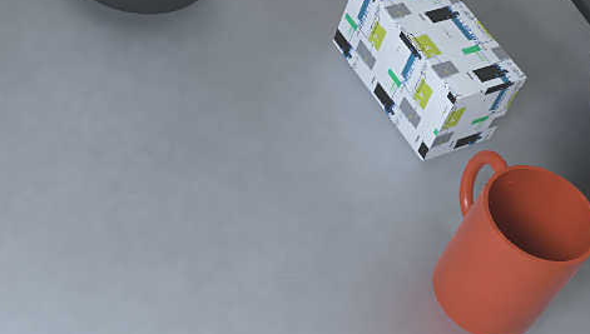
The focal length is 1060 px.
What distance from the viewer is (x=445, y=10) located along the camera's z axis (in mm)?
819

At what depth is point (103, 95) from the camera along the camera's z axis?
2.554 ft

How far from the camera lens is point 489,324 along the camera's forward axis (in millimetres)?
716

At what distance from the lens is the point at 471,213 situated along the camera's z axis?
0.696 metres

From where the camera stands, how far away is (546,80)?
2.992 feet

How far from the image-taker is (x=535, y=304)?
698 mm

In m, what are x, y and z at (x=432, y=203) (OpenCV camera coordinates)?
(0.103, 0.027, 0.793)

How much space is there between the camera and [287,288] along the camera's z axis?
0.714m

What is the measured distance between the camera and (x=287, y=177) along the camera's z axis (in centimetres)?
77.4

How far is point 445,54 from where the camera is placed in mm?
788
